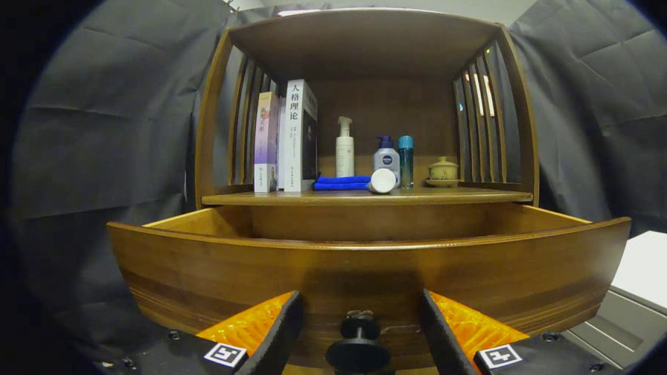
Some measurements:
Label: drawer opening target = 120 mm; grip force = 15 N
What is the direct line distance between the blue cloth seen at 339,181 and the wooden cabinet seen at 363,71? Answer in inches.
14.8
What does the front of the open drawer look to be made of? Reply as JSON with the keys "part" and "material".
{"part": "drawer front", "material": "wood"}
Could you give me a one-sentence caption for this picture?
A gripper faces the dark knob of an open drawer beneath a shelf of books and bottles.
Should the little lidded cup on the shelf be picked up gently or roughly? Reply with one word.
Gently
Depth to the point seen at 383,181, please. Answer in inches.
13.9
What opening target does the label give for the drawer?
120 mm
